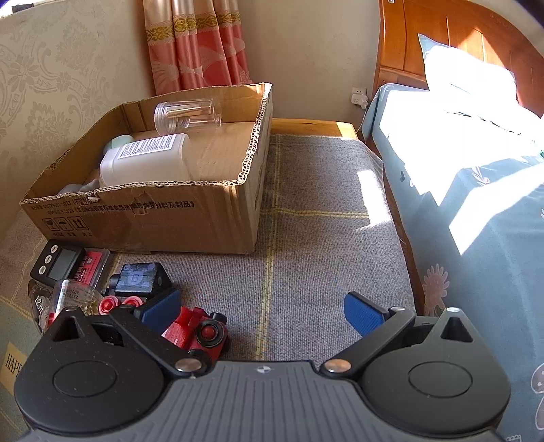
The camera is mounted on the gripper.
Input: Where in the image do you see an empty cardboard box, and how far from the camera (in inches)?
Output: I don't see the empty cardboard box anywhere in the frame.
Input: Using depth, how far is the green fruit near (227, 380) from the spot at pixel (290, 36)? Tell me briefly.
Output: I can't spot any green fruit.
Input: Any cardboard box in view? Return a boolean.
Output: true
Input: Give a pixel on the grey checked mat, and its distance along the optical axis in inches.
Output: (306, 211), 9.9 inches
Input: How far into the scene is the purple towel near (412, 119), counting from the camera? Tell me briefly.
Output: This photo doesn't show any purple towel.
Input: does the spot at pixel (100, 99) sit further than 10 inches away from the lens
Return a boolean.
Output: true
